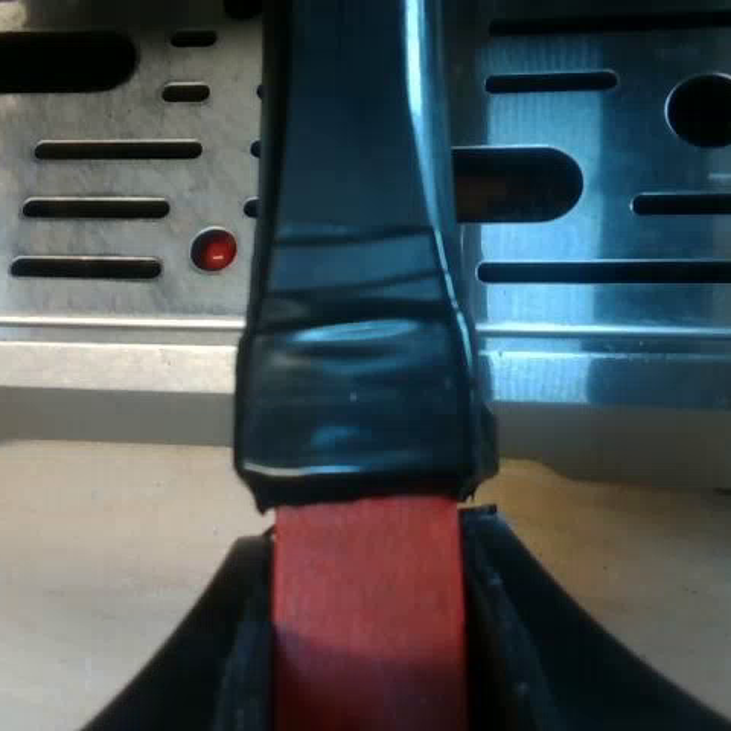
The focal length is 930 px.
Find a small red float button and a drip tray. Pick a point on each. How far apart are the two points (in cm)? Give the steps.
Small red float button: at (213, 250), depth ≈ 21.8 cm
Drip tray: at (76, 183), depth ≈ 22.7 cm
Difference across the image ≈ 3.9 cm
Depth difference = 22.7 − 21.8 = 0.9 cm
Total distance = √(difference across the image² + depth difference²) = √(3.9² + 0.9²) = 4.0 cm
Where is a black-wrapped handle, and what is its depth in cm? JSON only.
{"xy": [358, 274], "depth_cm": 11.1}
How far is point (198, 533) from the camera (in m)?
0.254
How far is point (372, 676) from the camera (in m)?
0.090
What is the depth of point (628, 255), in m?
0.199
